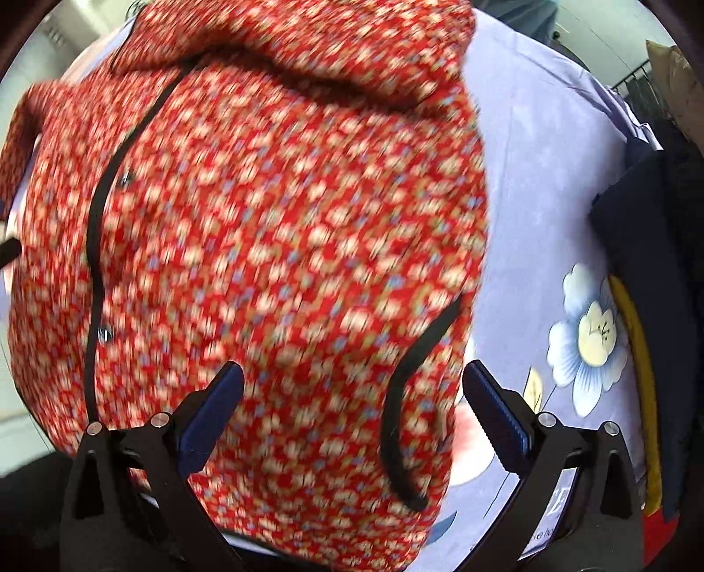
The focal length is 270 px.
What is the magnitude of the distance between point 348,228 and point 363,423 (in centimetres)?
12.6

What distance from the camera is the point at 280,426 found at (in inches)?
6.16

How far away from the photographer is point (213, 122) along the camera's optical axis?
175mm

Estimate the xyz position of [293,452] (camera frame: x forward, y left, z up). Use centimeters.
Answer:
(15.4, 3.8, -11.0)

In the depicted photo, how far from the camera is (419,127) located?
0.178 m

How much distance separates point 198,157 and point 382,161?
144mm

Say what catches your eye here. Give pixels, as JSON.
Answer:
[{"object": "dark navy garment", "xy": [651, 286]}]

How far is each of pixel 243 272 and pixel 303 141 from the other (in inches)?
4.11

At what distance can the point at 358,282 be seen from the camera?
0.552 feet

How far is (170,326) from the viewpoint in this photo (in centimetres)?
16.2

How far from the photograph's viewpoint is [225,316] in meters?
0.164

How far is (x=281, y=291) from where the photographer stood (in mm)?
166

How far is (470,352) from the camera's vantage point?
0.172 meters

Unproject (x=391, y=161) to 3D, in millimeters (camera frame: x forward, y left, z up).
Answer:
(177, -29, 90)

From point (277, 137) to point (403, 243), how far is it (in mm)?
123
